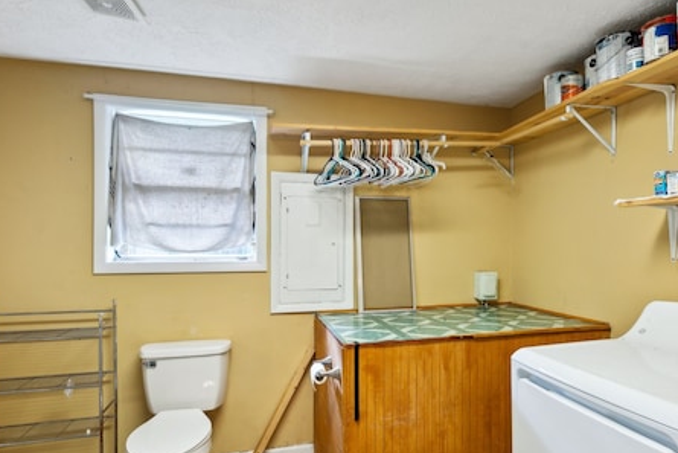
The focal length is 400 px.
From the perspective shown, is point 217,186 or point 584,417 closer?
point 584,417

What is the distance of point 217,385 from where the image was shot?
221 centimetres

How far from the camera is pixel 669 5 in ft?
5.18

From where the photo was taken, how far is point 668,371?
1.06 metres

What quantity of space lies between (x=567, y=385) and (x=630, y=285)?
97cm

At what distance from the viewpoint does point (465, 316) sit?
228 centimetres

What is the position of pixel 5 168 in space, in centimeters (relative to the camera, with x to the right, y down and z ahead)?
(-175, -30, 231)

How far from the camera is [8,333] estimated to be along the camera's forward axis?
2229 mm

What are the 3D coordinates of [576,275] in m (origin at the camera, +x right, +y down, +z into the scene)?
(1.32, 0.27, 2.09)

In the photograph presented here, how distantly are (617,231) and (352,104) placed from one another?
1.70 m

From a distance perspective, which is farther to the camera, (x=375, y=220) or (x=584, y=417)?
(x=375, y=220)

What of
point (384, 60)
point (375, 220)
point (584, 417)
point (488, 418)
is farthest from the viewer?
point (375, 220)

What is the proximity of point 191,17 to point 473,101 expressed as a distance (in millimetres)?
1798

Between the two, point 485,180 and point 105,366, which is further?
point 485,180

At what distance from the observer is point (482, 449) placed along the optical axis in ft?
5.81

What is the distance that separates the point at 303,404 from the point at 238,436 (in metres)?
0.42

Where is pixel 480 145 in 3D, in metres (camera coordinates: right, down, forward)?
(0.94, -0.52, 2.58)

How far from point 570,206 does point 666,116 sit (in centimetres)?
66

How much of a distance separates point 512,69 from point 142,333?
2566 millimetres

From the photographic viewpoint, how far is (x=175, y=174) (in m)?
2.50

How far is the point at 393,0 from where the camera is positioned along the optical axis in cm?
165

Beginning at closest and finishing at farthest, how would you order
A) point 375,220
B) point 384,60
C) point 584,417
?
point 584,417 < point 384,60 < point 375,220

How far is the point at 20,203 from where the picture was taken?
7.57 feet
